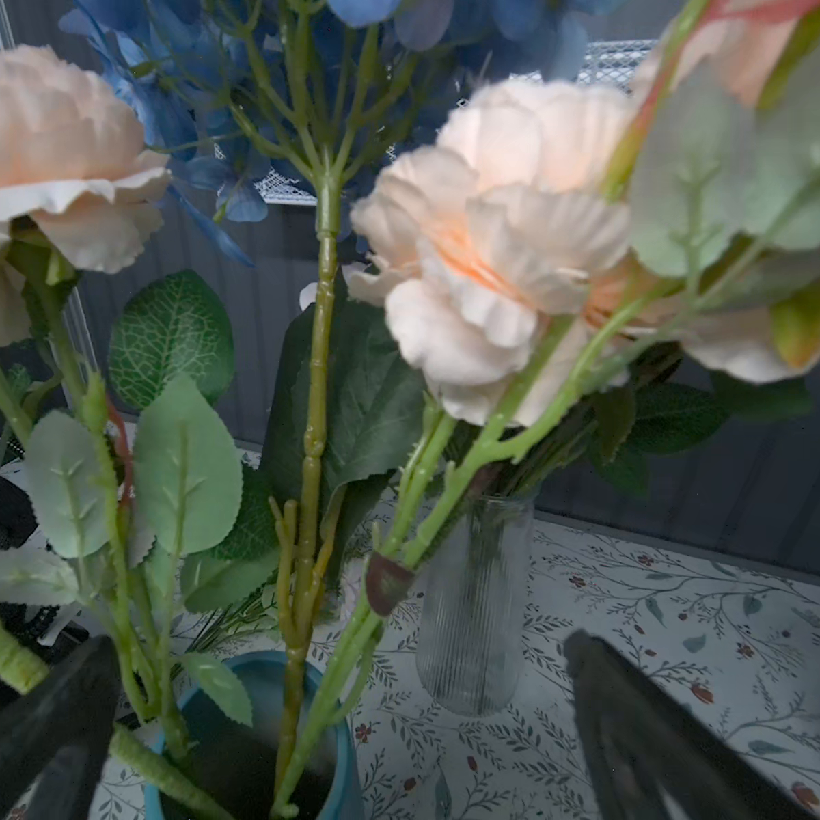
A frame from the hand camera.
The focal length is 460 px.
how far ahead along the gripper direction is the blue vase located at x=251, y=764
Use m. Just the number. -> 0.046
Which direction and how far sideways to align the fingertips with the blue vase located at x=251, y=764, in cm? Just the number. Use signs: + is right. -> -4.3
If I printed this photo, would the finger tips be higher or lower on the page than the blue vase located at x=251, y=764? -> higher
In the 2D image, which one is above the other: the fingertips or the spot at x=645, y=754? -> the fingertips
